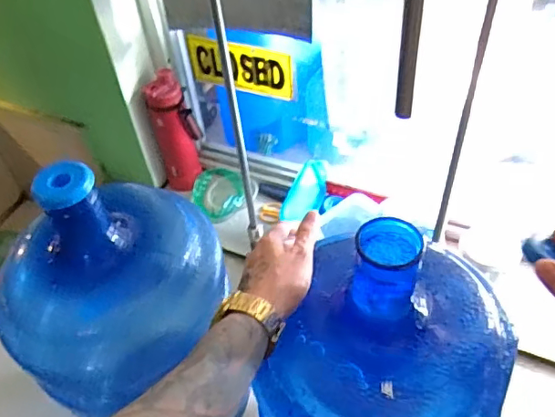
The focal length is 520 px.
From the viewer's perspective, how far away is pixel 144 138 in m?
1.085

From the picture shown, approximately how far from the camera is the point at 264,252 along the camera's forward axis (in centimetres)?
49.9

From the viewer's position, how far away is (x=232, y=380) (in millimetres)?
392

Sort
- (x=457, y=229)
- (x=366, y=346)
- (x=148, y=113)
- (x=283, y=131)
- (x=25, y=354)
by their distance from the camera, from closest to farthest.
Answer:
(x=366, y=346)
(x=25, y=354)
(x=457, y=229)
(x=148, y=113)
(x=283, y=131)

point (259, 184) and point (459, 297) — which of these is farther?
point (259, 184)

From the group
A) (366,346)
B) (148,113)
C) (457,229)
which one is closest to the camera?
(366,346)

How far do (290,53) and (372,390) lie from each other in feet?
2.140

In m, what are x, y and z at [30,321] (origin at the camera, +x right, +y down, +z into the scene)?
(-0.258, 0.118, 0.540)

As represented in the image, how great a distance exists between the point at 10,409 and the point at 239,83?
2.391 feet

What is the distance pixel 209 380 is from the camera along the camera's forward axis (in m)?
0.375

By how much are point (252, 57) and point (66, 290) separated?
593 millimetres

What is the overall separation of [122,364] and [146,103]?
0.647 meters

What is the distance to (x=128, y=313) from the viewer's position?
53.3 centimetres

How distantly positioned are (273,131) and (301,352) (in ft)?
2.511

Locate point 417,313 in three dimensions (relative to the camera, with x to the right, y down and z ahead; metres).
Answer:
(0.123, 0.092, 0.462)

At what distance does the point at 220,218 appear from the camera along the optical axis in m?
1.090

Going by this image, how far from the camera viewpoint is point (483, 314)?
481 millimetres

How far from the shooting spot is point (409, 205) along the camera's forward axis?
3.056ft

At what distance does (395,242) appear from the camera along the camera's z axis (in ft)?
1.417

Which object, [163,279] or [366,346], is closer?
[366,346]

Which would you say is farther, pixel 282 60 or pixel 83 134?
pixel 83 134

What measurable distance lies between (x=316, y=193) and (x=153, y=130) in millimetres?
365

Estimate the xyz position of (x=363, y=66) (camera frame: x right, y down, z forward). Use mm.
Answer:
(146, -242, 893)
